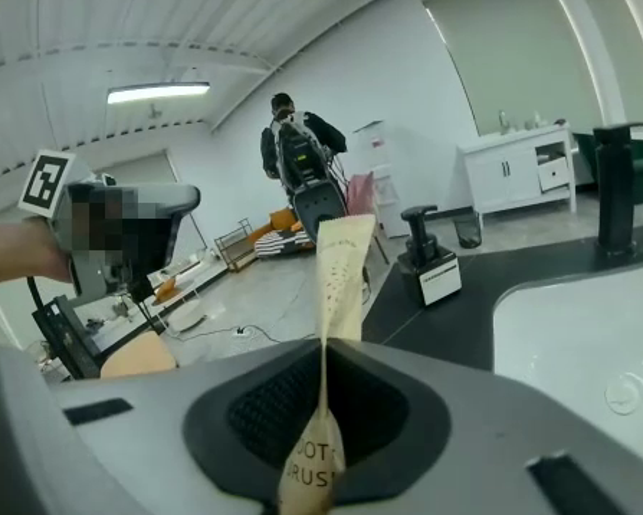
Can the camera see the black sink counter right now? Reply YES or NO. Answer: YES
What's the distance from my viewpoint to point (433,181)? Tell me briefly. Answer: It's roughly 2.27 m from the lens.
